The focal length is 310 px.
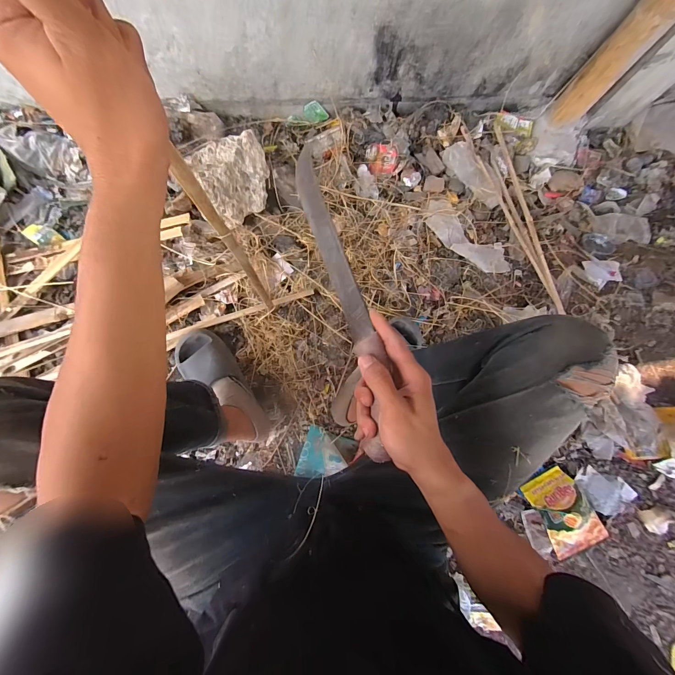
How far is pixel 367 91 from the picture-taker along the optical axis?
2.869ft

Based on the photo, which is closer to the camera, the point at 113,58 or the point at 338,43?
the point at 113,58

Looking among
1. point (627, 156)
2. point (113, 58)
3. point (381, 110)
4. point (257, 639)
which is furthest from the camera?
point (627, 156)

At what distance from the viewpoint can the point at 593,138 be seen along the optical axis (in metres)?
1.021

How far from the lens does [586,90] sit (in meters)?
0.866

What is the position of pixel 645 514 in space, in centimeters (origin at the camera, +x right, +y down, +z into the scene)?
(75.2, 43.2, 76.1)

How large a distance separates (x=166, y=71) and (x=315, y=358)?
78.2 cm

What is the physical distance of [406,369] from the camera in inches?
12.61

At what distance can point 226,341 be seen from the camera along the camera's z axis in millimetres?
784

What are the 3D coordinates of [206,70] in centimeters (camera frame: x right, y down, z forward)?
(-32.3, -65.9, 77.0)

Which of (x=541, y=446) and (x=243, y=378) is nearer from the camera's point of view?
(x=541, y=446)

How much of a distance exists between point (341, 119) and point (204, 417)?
880 mm

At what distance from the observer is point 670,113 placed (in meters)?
1.010

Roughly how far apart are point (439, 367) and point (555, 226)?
29.00 inches

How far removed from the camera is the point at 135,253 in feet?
0.719

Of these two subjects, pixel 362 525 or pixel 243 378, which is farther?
pixel 243 378

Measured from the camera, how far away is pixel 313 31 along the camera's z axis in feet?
2.374

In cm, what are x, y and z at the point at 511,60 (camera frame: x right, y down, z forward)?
(46.8, -74.8, 84.1)

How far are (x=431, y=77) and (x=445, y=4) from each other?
169mm

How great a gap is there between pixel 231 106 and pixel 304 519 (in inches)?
40.28

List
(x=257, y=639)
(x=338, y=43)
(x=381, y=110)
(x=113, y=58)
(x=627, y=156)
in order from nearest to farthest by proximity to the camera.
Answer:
(x=113, y=58), (x=257, y=639), (x=338, y=43), (x=381, y=110), (x=627, y=156)

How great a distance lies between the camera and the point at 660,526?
2.484ft

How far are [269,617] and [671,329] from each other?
1159 millimetres
